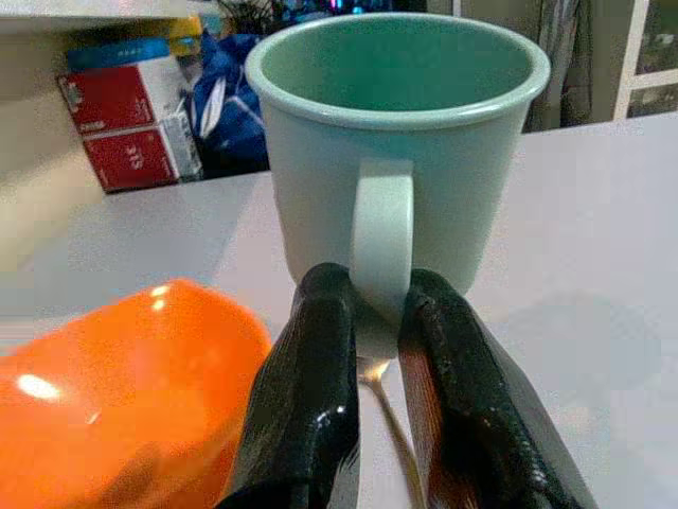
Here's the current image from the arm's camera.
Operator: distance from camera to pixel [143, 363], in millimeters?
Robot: About 293 mm.
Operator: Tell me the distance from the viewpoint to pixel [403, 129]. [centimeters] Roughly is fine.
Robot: About 9 cm.
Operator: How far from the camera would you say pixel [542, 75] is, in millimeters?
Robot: About 105 mm.
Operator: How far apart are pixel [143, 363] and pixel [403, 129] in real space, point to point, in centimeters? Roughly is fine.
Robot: About 27 cm.
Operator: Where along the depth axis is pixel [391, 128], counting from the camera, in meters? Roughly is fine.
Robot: About 0.09 m.
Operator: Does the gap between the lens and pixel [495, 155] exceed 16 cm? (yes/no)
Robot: No.
